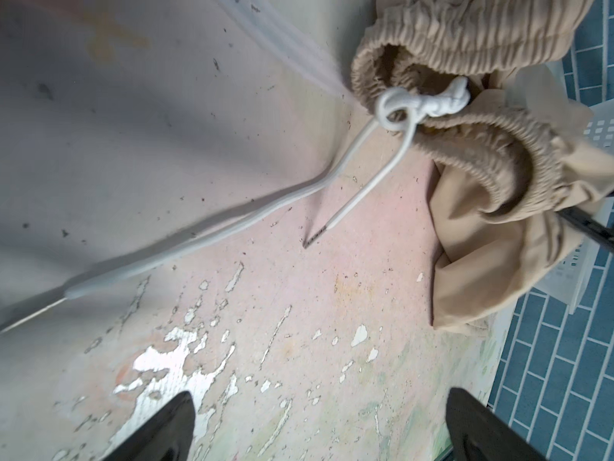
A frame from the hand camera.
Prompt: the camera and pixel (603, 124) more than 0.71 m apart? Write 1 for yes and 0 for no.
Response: 0

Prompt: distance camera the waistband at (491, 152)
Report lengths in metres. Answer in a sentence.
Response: From the lens, the waistband at (491, 152) is about 0.162 m away.

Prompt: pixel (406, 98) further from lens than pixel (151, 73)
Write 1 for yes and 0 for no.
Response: 1

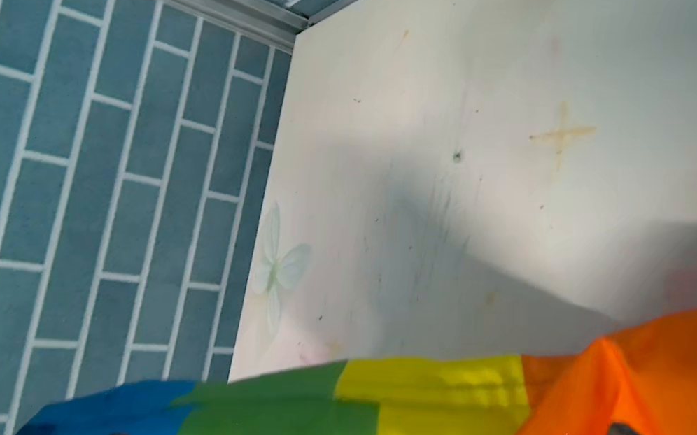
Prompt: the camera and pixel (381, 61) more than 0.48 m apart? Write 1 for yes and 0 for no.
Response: 0

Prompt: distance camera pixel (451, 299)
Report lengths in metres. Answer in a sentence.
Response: From the lens, pixel (451, 299) is about 0.239 m away.

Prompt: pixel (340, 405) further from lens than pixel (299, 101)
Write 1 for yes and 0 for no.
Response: 0

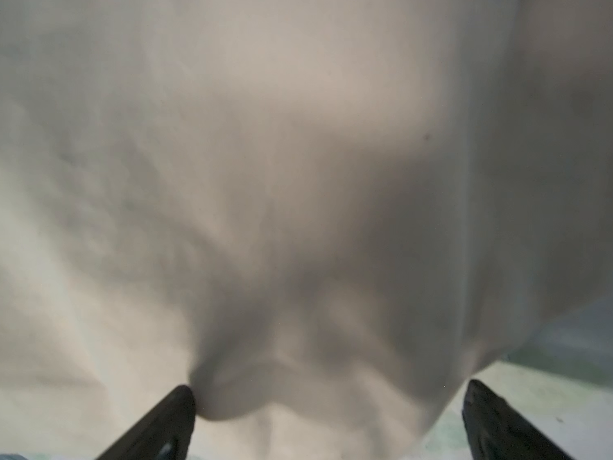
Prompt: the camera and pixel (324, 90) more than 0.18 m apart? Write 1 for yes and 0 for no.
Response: 0

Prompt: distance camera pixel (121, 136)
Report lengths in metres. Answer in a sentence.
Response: From the lens, pixel (121, 136) is about 0.085 m away.

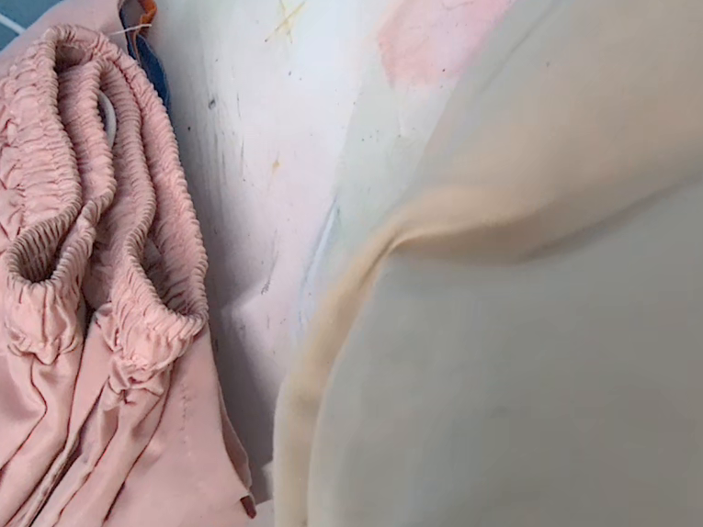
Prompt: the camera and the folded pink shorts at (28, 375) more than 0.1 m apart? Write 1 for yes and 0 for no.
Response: 1

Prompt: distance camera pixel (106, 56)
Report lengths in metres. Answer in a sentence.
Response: From the lens, pixel (106, 56) is about 0.339 m away.

